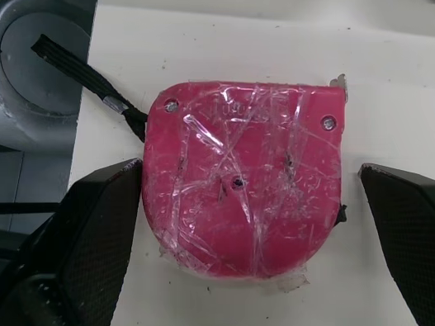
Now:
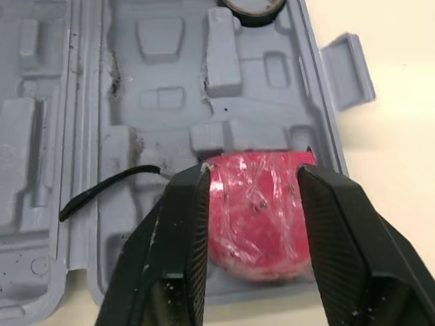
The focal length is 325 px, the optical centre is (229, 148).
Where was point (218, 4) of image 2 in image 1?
out of view
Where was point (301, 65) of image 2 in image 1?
out of view
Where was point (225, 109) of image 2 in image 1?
out of view
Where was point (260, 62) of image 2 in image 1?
out of view
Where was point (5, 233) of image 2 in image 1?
out of view
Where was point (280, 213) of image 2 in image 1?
moved
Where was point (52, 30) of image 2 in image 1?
out of view
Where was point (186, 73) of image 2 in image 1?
out of view
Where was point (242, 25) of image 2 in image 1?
out of view
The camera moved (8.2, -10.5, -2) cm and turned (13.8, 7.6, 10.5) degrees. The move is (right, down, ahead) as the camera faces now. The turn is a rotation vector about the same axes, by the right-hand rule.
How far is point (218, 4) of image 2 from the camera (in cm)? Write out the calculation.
Match in image 1: out of view, so can't triangulate
Depth ~ 20.0 cm
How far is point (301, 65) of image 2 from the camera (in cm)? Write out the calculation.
Match in image 1: out of view, so can't triangulate
Depth ~ 18.0 cm
